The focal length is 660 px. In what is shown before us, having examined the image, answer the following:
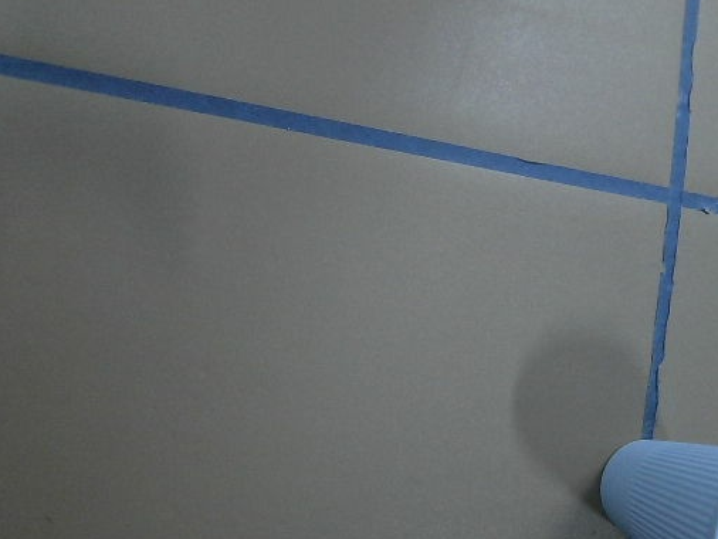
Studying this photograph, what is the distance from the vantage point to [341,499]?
343mm

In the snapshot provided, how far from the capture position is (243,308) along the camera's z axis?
1.113ft

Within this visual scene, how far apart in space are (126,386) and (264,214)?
0.358 feet

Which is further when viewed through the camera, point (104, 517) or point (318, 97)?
point (318, 97)

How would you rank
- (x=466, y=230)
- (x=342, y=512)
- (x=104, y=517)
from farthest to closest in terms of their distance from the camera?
(x=466, y=230), (x=342, y=512), (x=104, y=517)

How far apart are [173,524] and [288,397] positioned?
0.273 ft

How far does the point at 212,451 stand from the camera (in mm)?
332

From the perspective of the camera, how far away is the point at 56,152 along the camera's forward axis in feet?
1.071

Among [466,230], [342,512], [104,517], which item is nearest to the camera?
[104,517]

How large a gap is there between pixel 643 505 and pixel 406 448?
0.407 ft

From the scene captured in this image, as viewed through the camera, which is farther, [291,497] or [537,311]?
[537,311]

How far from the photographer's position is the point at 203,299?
33.6 cm

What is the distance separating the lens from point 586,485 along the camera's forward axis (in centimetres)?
37.2

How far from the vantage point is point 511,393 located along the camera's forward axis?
0.366m

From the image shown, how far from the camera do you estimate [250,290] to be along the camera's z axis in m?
0.341

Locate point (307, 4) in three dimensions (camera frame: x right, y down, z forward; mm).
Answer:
(-27, -139, 355)

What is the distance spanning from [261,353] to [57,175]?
0.131 metres

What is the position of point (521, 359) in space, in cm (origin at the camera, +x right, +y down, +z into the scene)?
(9.2, 5.1, 36.8)

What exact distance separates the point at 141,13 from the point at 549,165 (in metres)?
0.231

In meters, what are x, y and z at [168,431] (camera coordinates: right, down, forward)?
(-0.095, 0.081, 0.328)

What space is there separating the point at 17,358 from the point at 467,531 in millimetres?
247

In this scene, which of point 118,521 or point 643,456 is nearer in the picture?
point 118,521

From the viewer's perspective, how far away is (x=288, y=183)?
1.141ft
